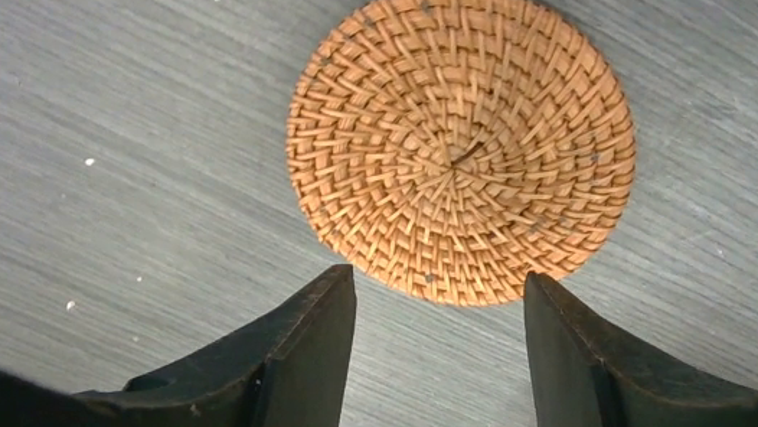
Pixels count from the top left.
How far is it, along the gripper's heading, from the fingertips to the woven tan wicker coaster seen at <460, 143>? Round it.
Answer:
Around 3 centimetres.
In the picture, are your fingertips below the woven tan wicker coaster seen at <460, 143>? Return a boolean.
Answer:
True.
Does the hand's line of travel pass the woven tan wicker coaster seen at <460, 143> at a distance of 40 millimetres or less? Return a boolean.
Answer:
True
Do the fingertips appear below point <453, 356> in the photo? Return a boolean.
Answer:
False.
